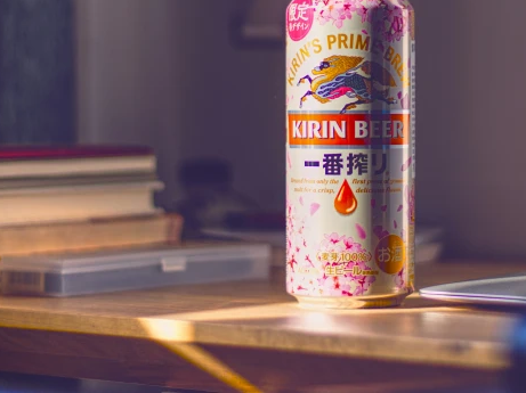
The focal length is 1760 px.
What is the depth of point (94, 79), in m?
1.325
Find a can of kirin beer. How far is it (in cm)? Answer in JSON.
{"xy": [349, 141], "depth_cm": 90.3}
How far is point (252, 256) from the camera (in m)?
1.072
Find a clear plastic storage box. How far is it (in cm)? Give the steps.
Location: (132, 268)
Opposite edges: (2, 277), (269, 259)
Apparent span = √((269 − 2)² + (277 − 259)²) = 268 px
Actual span ≈ 15.5 cm
Distance from the camera = focal length × actual span / apparent span = 1760 × 15.5 / 268 = 101.8 cm
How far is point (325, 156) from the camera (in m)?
0.905
